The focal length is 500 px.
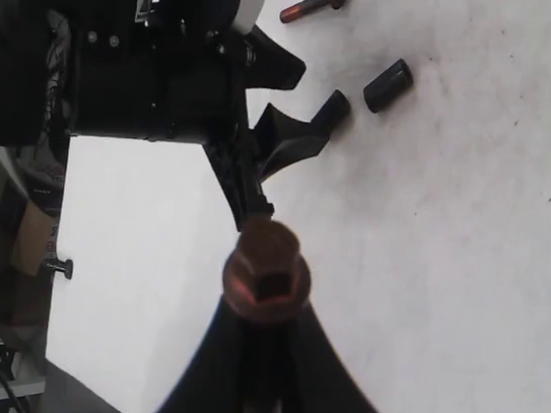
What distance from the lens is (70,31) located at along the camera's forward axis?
0.218m

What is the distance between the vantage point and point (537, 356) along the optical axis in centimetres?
27.1

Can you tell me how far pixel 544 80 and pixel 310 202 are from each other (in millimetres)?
179

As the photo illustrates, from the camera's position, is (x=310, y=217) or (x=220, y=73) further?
(x=310, y=217)

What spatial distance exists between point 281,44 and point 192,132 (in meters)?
0.177

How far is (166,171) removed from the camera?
509mm

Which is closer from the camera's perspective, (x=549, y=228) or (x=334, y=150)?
(x=549, y=228)

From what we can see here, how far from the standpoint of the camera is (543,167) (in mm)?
267

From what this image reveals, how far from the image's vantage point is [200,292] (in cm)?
47.7

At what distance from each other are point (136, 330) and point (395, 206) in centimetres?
34.3

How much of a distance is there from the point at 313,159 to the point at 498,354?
181 mm

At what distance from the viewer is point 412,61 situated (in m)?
0.323

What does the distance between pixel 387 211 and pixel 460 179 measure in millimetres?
54

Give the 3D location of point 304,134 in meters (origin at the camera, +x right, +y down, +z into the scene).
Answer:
(0.019, -0.046, 0.315)

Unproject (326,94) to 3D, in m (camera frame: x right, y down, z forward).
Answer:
(0.039, -0.085, 0.377)

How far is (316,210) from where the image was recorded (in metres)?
0.383

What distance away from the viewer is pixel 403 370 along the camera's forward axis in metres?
0.330

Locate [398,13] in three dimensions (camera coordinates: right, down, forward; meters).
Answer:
(0.082, -0.129, 0.332)

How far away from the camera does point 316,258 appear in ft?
1.260

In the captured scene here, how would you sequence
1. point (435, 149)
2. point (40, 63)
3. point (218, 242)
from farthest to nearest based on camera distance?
point (218, 242)
point (435, 149)
point (40, 63)

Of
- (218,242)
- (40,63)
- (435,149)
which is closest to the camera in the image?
(40,63)

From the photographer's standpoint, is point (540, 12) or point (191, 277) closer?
point (540, 12)

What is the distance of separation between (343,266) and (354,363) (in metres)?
0.067
